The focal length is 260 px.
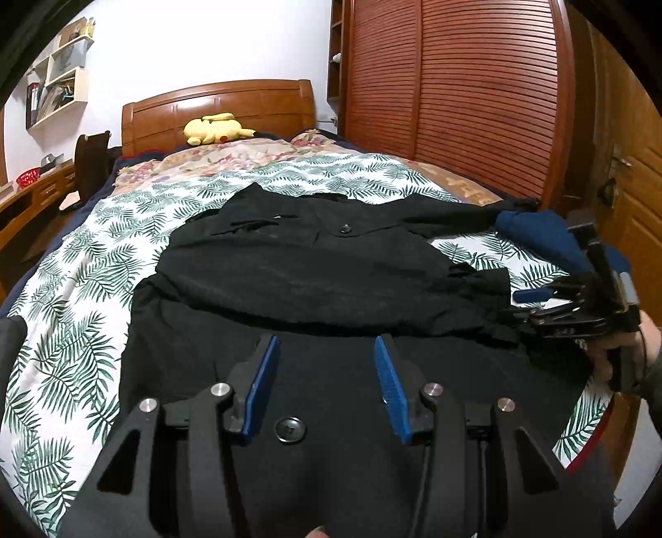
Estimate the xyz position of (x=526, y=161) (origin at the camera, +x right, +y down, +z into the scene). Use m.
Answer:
(0.644, -0.373, 0.580)

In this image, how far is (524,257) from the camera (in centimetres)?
39.0

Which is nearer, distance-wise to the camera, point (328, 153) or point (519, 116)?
point (519, 116)

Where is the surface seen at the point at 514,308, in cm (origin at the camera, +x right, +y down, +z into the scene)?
(21.3, 3.8, 23.3)

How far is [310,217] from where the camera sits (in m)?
0.487

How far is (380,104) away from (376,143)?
240 millimetres

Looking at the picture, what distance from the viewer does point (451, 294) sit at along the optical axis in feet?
0.908

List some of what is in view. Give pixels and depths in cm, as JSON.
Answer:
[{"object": "yellow plush toy", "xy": [213, 128], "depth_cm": 127.3}, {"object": "large black buttoned coat", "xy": [315, 282], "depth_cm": 30.2}, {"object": "wardrobe", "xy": [455, 91], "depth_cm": 71.3}, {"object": "wooden headboard", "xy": [232, 104], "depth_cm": 138.7}]

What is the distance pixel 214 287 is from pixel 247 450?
194 millimetres

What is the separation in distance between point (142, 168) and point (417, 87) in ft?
4.937

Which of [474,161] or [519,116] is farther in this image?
[474,161]

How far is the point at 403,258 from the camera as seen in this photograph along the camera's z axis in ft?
1.232

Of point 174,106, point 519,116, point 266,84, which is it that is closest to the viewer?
point 519,116

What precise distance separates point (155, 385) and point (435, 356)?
264mm

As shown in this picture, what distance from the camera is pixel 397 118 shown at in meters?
1.069

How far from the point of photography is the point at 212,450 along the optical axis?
48 millimetres

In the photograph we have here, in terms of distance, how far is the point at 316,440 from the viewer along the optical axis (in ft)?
0.505

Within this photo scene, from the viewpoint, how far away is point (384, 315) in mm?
245
